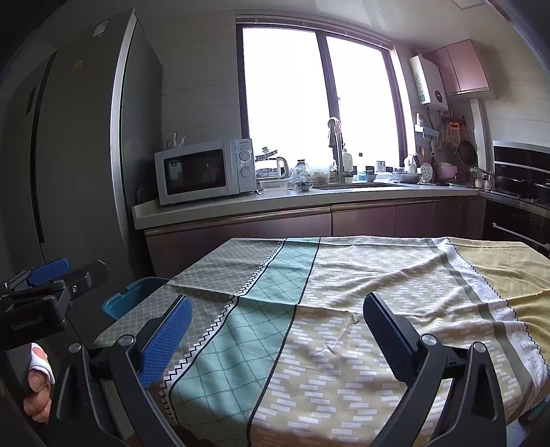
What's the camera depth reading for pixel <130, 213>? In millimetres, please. 634 mm
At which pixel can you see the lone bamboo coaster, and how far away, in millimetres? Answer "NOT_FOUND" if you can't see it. NOT_FOUND
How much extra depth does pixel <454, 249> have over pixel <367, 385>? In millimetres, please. 217 mm
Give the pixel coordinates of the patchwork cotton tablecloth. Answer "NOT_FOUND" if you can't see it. <309, 309>
